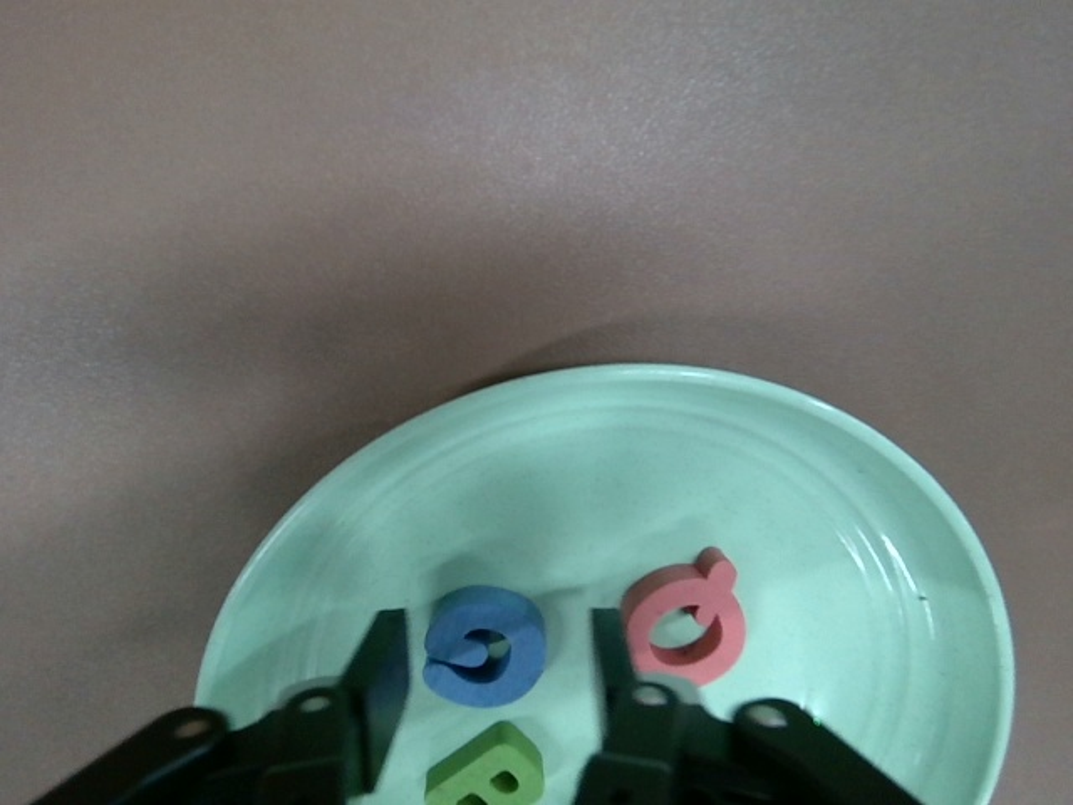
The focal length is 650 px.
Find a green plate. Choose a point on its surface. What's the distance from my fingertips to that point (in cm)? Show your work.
Where the fingertips would meet: at (497, 641), depth ≈ 16.4 cm
Green plate: at (554, 487), depth ≈ 16.1 cm
Ahead = object depth - fingertip depth = 16.1 - 16.4 = -0.3 cm
Right of the fingertips ≈ 1.4 cm
Down from the fingertips ≈ -3.9 cm
Distance = sqrt(ahead^2 + right^2 + down^2) = sqrt((-0.3)^2 + 1.4^2 + (-3.9)^2) = 4.2 cm
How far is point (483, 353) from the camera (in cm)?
15.5
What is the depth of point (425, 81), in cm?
13.9
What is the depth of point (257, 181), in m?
0.142
